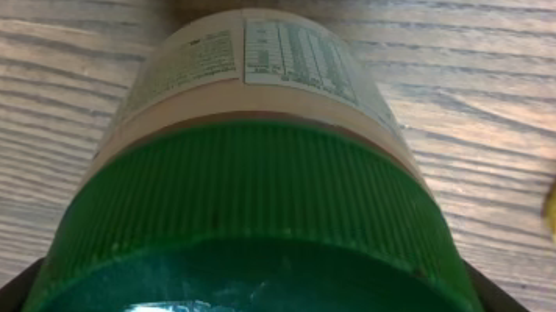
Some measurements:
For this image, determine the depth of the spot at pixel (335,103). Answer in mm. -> The camera is 80 mm from the spot at pixel (335,103).
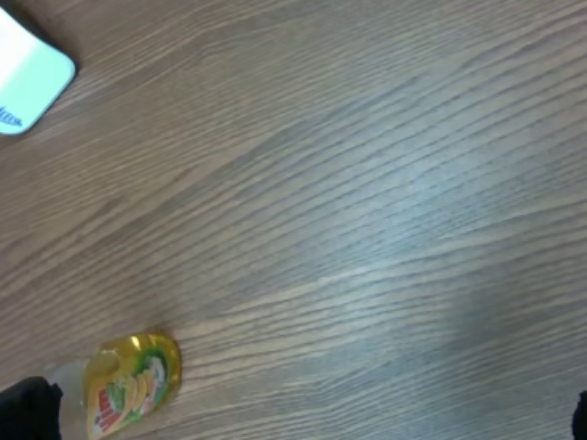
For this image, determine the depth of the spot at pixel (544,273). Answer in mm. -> The camera is 348 mm from the spot at pixel (544,273).
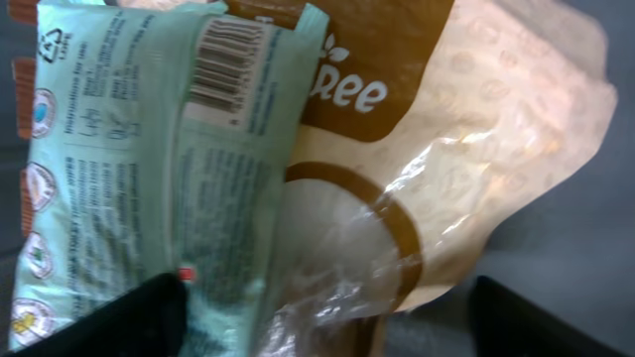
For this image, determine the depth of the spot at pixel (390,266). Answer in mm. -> The camera is 82 mm from the spot at pixel (390,266).
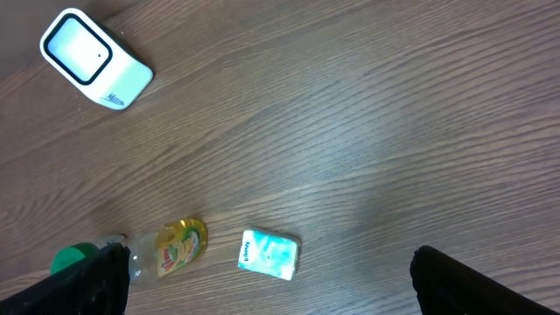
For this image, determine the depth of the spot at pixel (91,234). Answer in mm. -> The camera is 471 mm from the spot at pixel (91,234).
